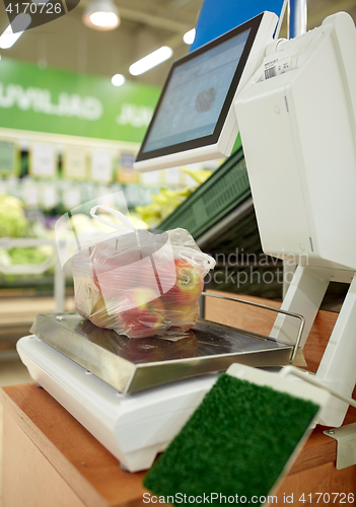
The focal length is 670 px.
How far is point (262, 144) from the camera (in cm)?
95.6
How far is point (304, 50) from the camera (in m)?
0.917
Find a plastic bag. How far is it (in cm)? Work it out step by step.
Location: (140, 280)
Endpoints: (73, 275), (203, 285)
Size in pixels = √((203 − 73)² + (285 − 275)²) = 130 px
True size ≈ 18.5 cm
Distance = focal length × true size / size in pixels = 670 × 18.5 / 130 = 95.3 cm
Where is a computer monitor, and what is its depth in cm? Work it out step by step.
Location: (204, 97)
Endpoints: (143, 170), (265, 12)
Size in pixels = √((265 − 143)² + (170 − 12)²) = 200 px
True size ≈ 33.4 cm
Distance = focal length × true size / size in pixels = 670 × 33.4 / 200 = 111.9 cm
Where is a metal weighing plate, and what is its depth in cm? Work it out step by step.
Location: (156, 352)
Endpoints: (30, 330), (302, 358)
Size in pixels = √((302 − 30)² + (358 − 330)²) = 273 px
True size ≈ 36.9 cm
Distance = focal length × true size / size in pixels = 670 × 36.9 / 273 = 90.6 cm
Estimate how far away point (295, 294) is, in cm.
107.0
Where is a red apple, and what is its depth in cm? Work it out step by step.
Location: (141, 313)
Endpoints: (141, 337), (142, 287)
Size in pixels = √((142 − 141)² + (337 − 287)²) = 50 px
True size ≈ 7.0 cm
Distance = focal length × true size / size in pixels = 670 × 7.0 / 50 = 93.8 cm
